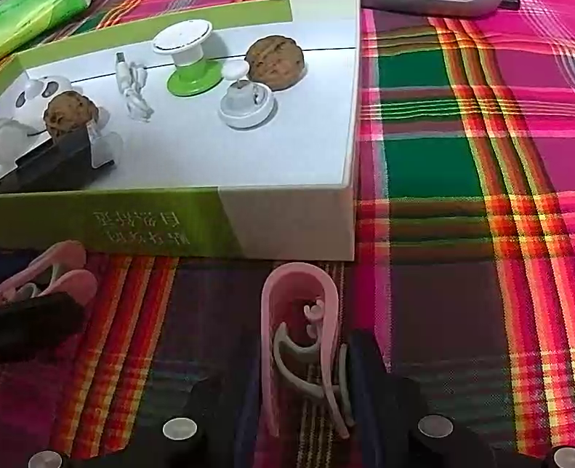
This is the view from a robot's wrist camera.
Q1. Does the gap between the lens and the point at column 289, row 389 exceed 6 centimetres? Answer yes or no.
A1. Yes

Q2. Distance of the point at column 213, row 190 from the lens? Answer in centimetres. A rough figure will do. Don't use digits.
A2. Thirteen centimetres

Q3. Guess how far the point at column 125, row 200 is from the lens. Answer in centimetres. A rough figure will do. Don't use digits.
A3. Fourteen centimetres

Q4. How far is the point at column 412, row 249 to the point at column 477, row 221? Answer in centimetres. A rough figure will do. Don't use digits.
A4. Three centimetres

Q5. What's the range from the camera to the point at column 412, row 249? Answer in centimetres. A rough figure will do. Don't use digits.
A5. Fifteen centimetres

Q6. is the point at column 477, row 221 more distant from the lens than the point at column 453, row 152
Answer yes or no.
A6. No

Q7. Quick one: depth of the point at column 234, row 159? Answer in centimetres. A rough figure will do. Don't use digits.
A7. Nineteen centimetres

